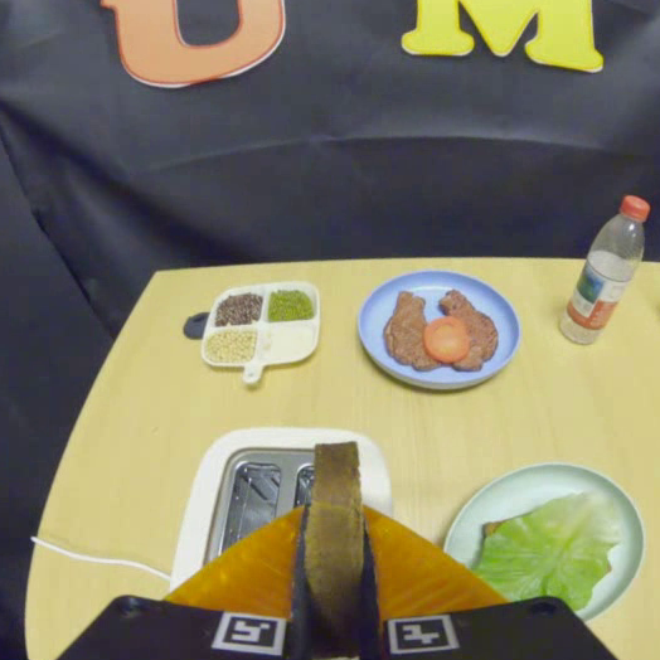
<question>Which is farther from the spot the photo was taken from, the leafy greens seen at (548, 551) or the bottle seen at (603, 272)? Format: JSON</question>
<answer>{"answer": "bottle"}</answer>
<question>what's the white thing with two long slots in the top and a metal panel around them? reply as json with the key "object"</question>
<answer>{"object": "toaster"}</answer>
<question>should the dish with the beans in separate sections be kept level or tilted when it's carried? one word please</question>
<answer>level</answer>
<question>From this photo, how wide is the divided tray seen at (262, 326)? [mm] Format: JSON</question>
<answer>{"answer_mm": 158}</answer>
<question>How far away does the plate seen at (527, 494) sit from the point where this was shot? [mm] Format: JSON</question>
<answer>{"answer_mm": 340}</answer>
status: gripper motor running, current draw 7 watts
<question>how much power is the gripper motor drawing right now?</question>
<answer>the gripper motor is drawing 7 watts.</answer>
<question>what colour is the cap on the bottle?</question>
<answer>orangey red</answer>
